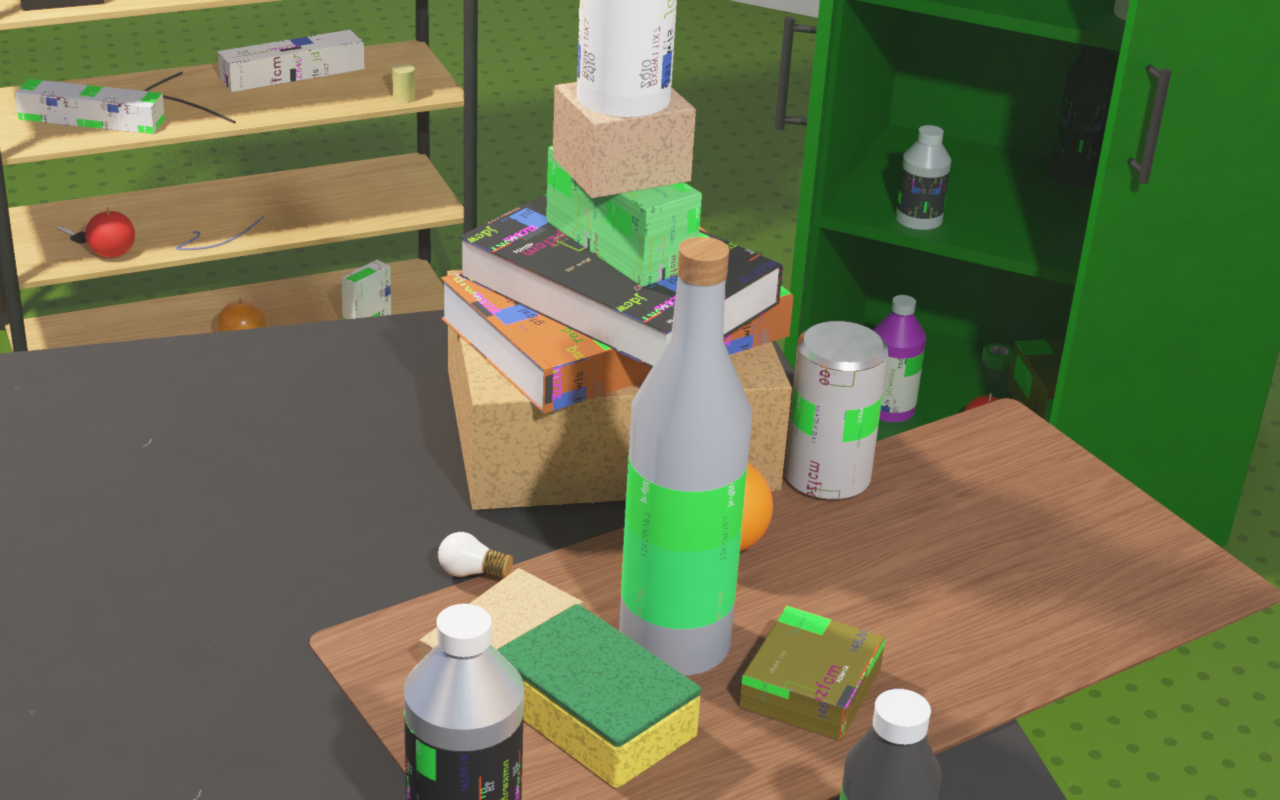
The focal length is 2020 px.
depth at the bottle at column 687, row 479 = 1.25 m
range the box at column 626, row 223 to the bulb at column 472, row 557 = 0.26 m
the bulb at column 472, row 557 distance from viewpoint = 1.40 m
distance from the bottle at column 687, row 479 to the spot at column 70, row 721 = 0.42 m
the spot at column 182, row 17 camera range = 3.76 m
